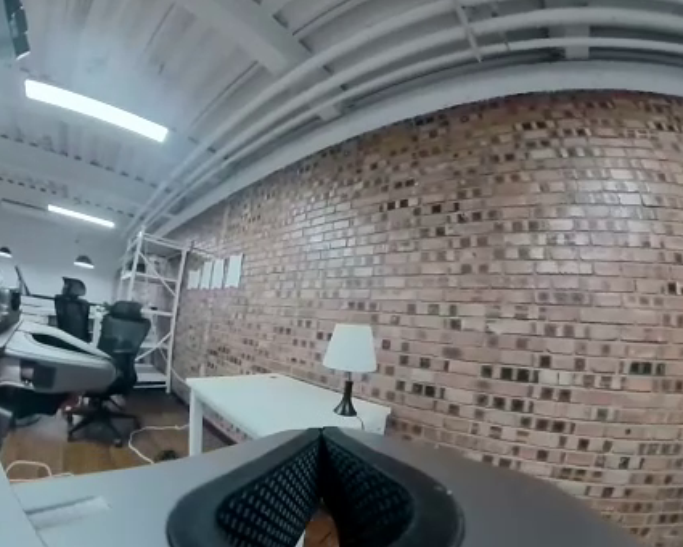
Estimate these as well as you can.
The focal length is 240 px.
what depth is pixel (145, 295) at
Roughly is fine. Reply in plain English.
253 cm from the camera.
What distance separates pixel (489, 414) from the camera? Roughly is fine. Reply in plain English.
Estimated at 80 cm.
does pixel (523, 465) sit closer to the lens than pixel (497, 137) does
yes
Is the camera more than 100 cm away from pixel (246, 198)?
yes
